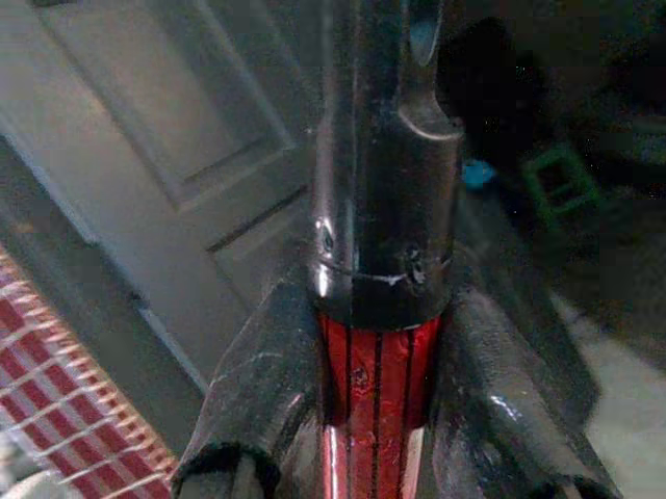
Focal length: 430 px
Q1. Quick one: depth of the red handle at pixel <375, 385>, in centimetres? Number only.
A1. 7.0

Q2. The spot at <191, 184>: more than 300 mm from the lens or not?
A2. Yes.

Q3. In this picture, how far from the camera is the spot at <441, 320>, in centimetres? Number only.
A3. 6.9

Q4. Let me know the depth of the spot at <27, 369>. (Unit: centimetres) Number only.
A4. 53.2

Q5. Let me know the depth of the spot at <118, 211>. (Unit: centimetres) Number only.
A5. 62.6

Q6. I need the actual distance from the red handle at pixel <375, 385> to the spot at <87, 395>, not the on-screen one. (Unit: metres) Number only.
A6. 0.577

